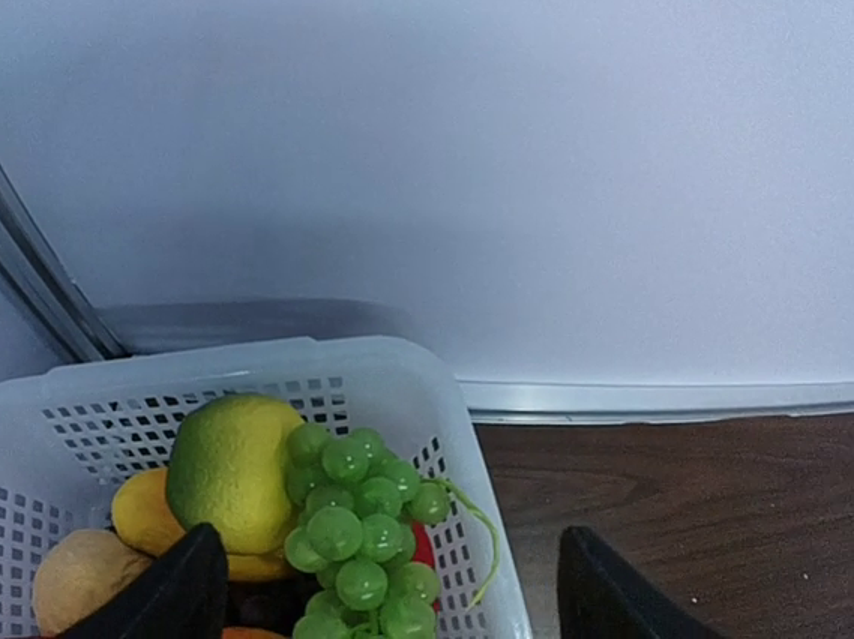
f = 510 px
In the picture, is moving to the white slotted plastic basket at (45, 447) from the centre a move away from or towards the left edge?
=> towards
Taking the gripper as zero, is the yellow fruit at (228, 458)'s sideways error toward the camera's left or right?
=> left
